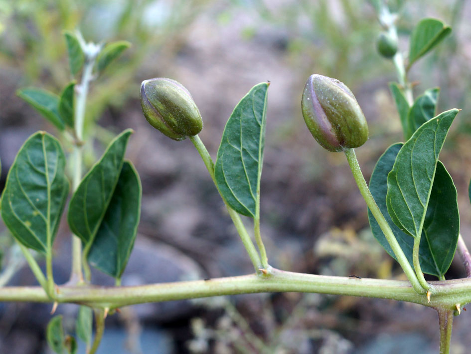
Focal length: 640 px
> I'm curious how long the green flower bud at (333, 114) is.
1.5 cm
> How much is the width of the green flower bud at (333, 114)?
1.1 cm
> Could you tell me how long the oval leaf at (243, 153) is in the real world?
2.6 cm
